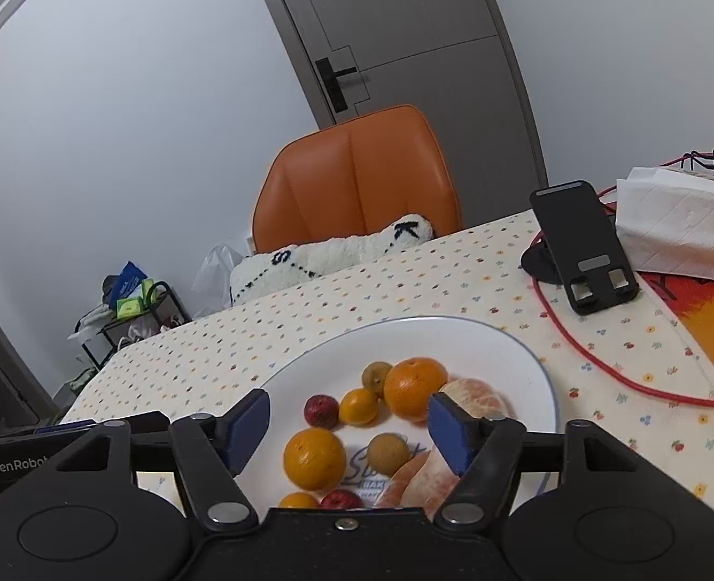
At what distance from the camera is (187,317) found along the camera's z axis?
77.33 inches

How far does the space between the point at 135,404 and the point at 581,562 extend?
479 millimetres

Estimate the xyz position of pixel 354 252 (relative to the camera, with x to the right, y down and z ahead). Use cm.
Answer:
(-0.5, -7.0, 73.6)

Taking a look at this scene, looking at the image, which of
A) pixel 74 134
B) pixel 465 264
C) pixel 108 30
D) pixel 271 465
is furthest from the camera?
pixel 74 134

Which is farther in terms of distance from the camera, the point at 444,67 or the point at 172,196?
the point at 172,196

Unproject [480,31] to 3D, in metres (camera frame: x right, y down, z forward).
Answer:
(0.510, -1.063, 1.332)

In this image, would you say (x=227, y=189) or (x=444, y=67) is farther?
(x=227, y=189)

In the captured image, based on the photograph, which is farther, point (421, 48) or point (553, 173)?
point (553, 173)

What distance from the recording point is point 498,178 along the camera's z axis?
1.633 m

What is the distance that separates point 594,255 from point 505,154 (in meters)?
1.482

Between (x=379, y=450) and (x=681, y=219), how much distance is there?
0.926 ft

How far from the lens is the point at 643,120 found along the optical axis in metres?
0.754

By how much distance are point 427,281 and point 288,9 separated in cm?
148.1

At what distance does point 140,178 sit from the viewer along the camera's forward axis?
1.647 m

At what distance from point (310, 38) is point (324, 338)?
145.7 centimetres

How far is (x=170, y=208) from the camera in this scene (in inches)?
67.66

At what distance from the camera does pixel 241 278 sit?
33.36 inches

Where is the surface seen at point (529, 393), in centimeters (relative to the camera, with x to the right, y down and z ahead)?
(9.4, 5.5, 19.9)

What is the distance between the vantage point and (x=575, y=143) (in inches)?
47.03

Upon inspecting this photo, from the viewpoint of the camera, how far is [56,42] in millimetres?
1273

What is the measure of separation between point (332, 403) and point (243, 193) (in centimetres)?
159.1

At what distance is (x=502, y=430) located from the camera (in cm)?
8.9

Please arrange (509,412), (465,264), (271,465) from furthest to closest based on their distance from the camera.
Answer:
1. (465,264)
2. (271,465)
3. (509,412)
